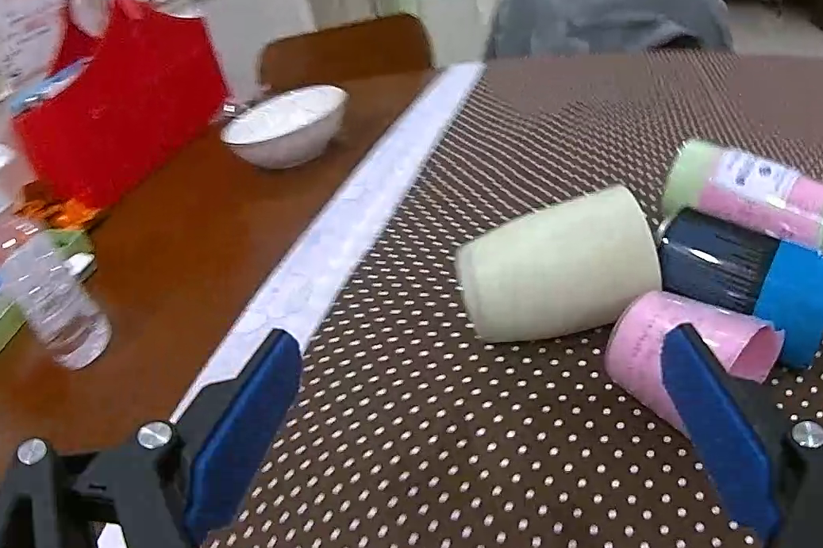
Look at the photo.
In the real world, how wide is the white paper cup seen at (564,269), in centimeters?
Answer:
about 7.1 cm
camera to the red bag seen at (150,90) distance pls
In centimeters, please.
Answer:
about 68.5 cm
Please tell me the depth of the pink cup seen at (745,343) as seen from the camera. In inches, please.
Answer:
about 7.3 in
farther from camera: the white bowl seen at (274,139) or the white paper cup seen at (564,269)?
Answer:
the white bowl
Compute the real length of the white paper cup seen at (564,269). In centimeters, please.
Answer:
about 10.7 cm
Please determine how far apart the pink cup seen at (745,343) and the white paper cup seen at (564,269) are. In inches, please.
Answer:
about 4.0 in
